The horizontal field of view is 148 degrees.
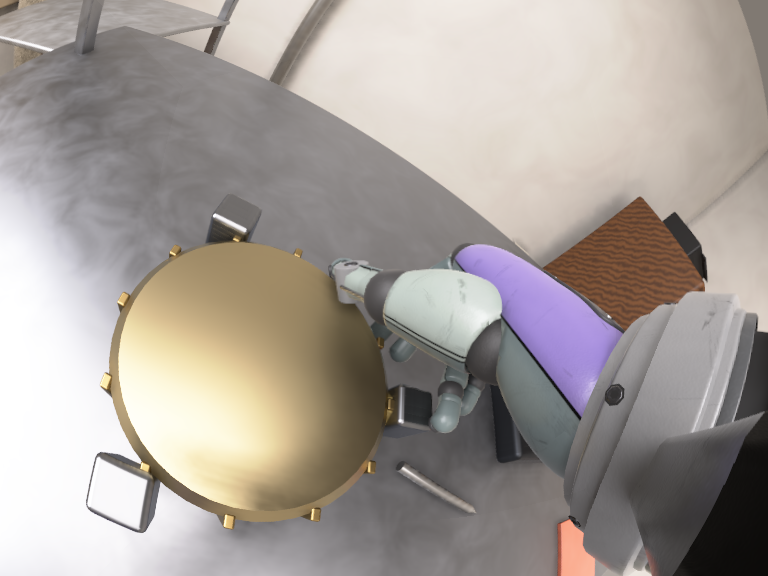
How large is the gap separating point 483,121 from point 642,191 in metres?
1.065

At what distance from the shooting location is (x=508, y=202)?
138.8 cm

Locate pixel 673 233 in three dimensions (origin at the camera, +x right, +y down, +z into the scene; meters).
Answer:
(1.418, -0.267, 0.949)

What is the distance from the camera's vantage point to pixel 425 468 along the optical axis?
225mm

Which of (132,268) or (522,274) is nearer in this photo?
(522,274)

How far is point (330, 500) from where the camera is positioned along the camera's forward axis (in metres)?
0.093

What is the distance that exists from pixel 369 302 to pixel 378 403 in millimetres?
50

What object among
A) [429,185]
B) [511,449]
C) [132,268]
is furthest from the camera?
[429,185]

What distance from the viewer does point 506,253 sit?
0.342 ft

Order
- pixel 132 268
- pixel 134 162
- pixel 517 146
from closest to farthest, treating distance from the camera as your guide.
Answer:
pixel 132 268, pixel 134 162, pixel 517 146

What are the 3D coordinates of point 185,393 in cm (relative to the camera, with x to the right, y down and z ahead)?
(-6.7, 3.6, 8.1)

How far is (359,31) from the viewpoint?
827 mm

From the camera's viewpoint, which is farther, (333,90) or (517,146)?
(517,146)

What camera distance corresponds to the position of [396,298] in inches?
3.91

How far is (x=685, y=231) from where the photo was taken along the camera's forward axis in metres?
0.887

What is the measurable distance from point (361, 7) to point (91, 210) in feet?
3.766

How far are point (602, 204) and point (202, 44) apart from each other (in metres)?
2.136

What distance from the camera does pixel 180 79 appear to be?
29.0 centimetres

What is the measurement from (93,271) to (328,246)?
221mm

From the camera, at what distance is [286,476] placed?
0.284ft

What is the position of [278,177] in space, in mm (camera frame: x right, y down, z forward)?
(-120, -125, 308)

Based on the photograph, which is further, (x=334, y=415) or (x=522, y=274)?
(x=334, y=415)
